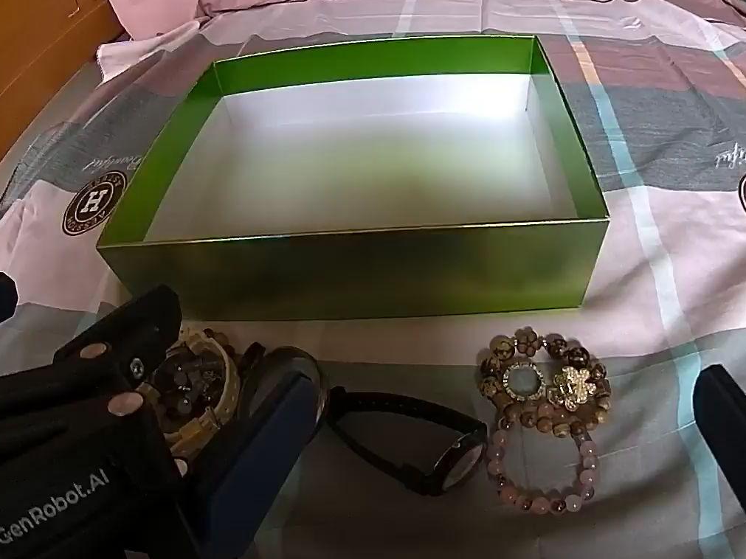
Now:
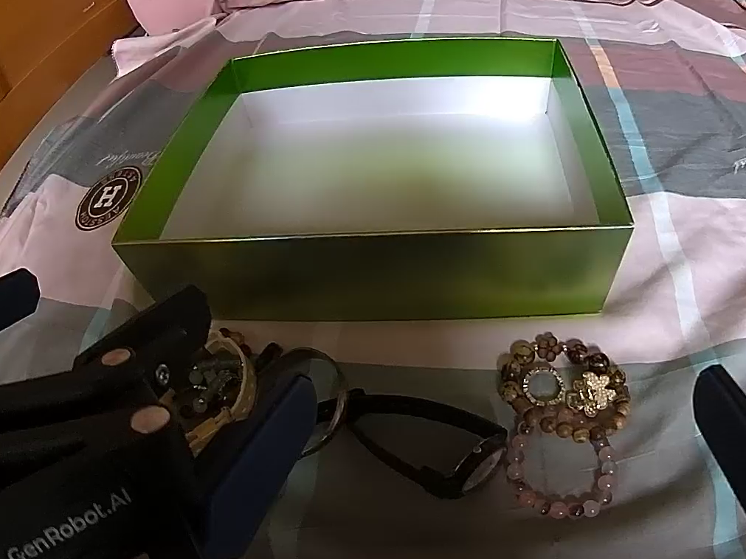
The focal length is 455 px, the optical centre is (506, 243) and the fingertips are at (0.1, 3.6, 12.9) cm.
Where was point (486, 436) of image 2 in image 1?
[466, 431]
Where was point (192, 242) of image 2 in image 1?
[175, 243]
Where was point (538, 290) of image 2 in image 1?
[517, 286]
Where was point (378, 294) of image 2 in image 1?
[358, 292]
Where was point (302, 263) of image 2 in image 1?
[286, 263]
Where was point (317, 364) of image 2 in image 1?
[300, 363]
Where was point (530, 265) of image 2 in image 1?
[509, 260]
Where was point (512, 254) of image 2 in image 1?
[491, 250]
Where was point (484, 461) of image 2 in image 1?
[464, 457]
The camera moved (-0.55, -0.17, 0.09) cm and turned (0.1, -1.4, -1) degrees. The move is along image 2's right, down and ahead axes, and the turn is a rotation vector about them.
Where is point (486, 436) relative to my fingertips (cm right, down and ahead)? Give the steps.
Match in image 1: (466, 431)
Lens distortion: too large to triangulate
Depth: about 20.2 cm
Right of the camera: about -1.0 cm
Down from the camera: about 9.2 cm
Offset = (right, down, depth) - fingertips = (-1.0, 9.2, 20.2) - (0.1, 3.6, 12.9) = (-1.1, 5.6, 7.3) cm
Is that point where the fingertips would close? no
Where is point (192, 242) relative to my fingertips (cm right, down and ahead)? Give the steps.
Match in image 1: (175, 243)
Lens distortion: too large to triangulate
Depth: about 17.7 cm
Right of the camera: about -14.8 cm
Down from the camera: about -0.1 cm
Offset = (right, down, depth) - fingertips = (-14.8, -0.1, 17.7) - (0.1, 3.6, 12.9) = (-14.9, -3.7, 4.8) cm
Is that point where the fingertips would close? no
